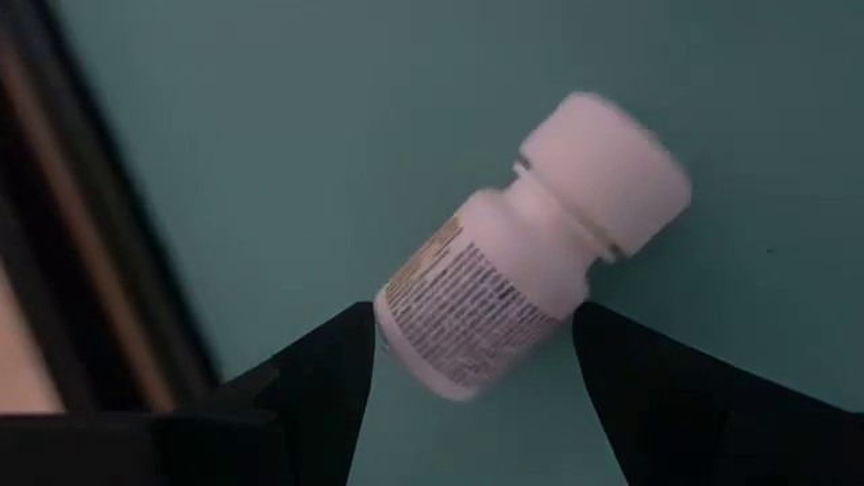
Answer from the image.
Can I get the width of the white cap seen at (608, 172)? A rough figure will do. 21 millimeters
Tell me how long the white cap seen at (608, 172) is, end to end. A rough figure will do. 32 millimeters
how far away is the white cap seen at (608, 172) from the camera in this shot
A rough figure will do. 80 millimeters
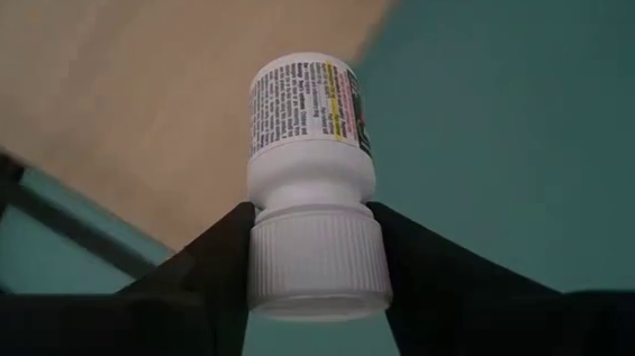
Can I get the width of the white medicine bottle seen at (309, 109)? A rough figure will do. 33 millimeters
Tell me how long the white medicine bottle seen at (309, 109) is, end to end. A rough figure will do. 72 millimeters
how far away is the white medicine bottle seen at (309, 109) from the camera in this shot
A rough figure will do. 96 millimeters
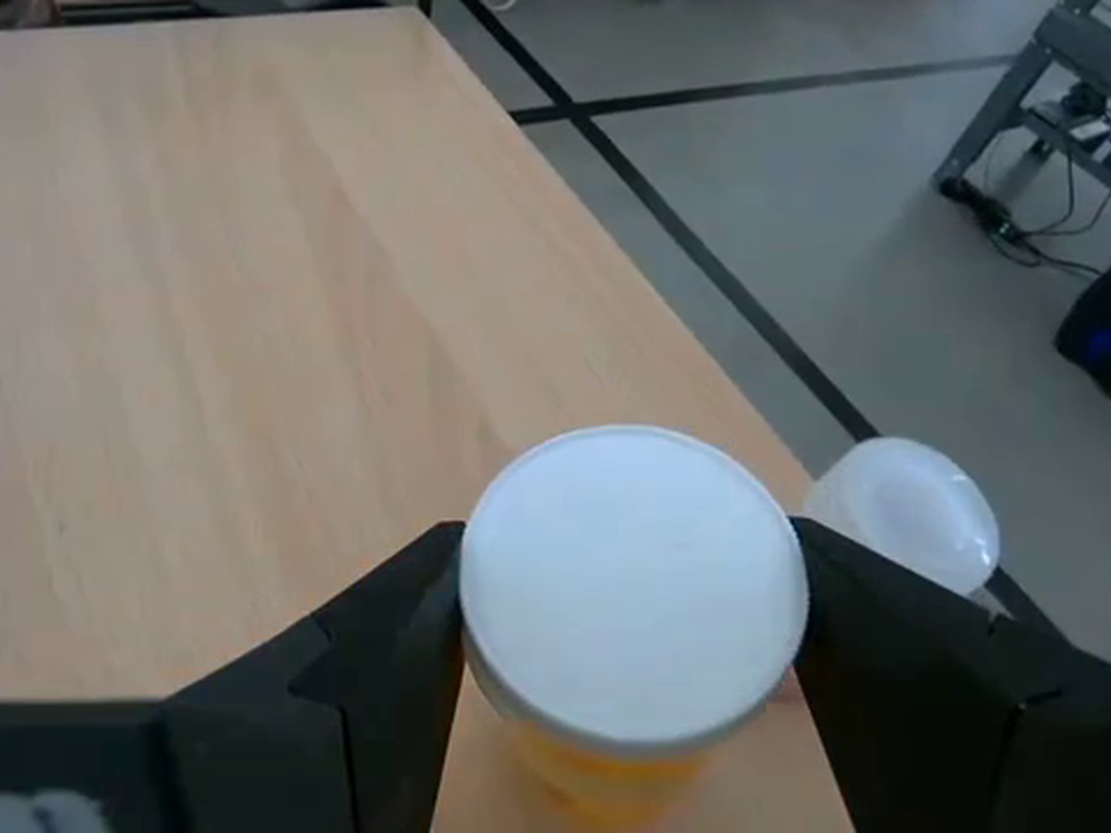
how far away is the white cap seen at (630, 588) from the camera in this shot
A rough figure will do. 92 millimeters
